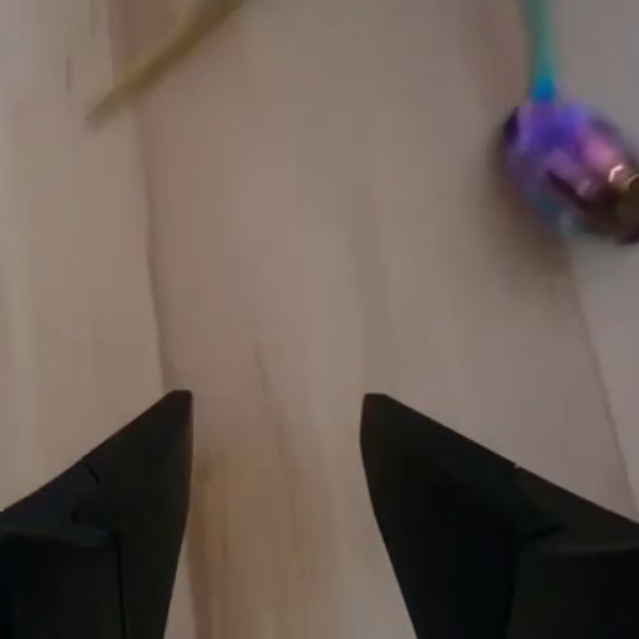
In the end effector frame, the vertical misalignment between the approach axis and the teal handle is 3 in up.
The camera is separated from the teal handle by 8 in.
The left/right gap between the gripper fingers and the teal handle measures 4 in right.
